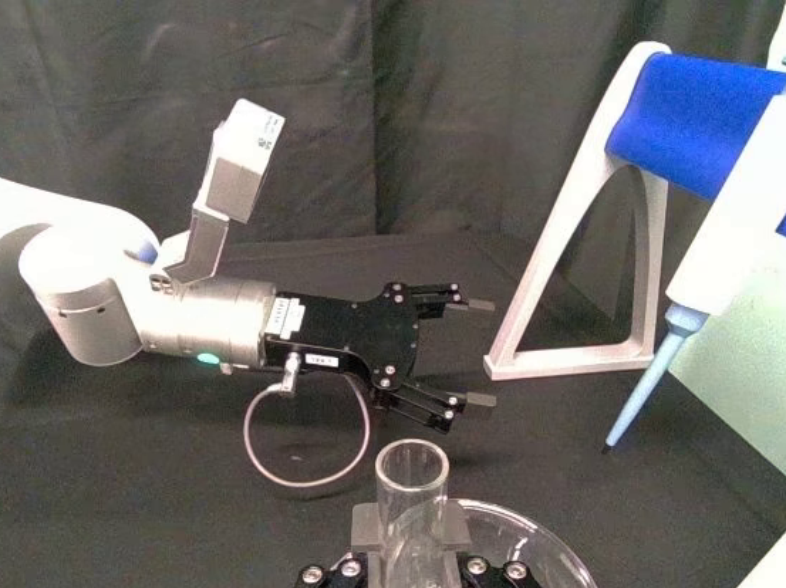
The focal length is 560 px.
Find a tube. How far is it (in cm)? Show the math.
Pixel: (412, 467)
Opposite edges: (380, 536), (442, 536)
Size in the image = 442 - 380 = 62 px
True size ≈ 1.6 cm
Depth = focal length · true size / size in the image = 560 · 1.6 / 62 = 14.5 cm
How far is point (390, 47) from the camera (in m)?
0.679
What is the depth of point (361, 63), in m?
0.670
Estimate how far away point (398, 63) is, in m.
0.692
